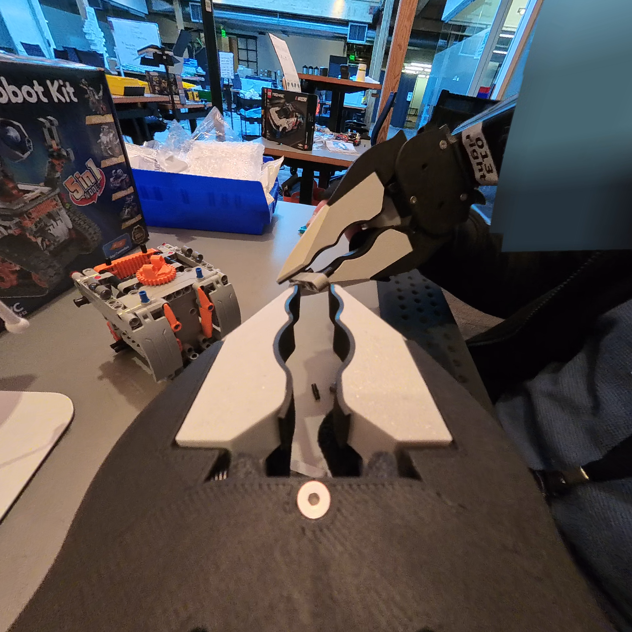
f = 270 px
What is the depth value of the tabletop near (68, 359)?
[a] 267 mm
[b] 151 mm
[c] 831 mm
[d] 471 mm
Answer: a
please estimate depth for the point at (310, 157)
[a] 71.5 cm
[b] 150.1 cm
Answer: b
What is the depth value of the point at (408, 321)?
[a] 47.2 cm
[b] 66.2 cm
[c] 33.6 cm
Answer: c
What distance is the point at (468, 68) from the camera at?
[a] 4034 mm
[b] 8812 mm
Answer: a
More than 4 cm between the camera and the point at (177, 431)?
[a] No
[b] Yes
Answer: b
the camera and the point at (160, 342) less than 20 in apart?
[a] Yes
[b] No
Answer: a
